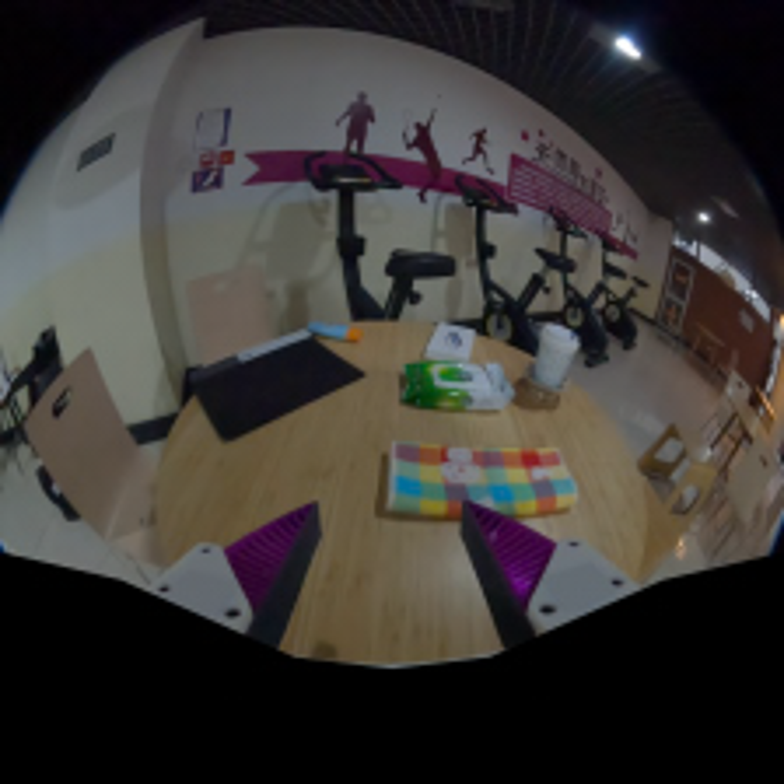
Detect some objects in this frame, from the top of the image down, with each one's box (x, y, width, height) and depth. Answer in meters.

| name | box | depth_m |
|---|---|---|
| black exercise bike | [304, 150, 151, 172] | 1.396 |
| black exercise bike | [455, 175, 119, 182] | 2.125 |
| black exercise bike | [532, 206, 77, 162] | 2.795 |
| black exercise bike | [592, 231, 56, 119] | 3.471 |
| wooden chair | [189, 266, 87, 98] | 1.244 |
| blue and orange tube | [308, 322, 52, 21] | 0.766 |
| plastic cup | [532, 326, 49, 62] | 0.552 |
| black mat | [192, 340, 172, 101] | 0.536 |
| green wipes package | [402, 360, 112, 50] | 0.579 |
| colorful checkered cloth | [388, 441, 190, 81] | 0.412 |

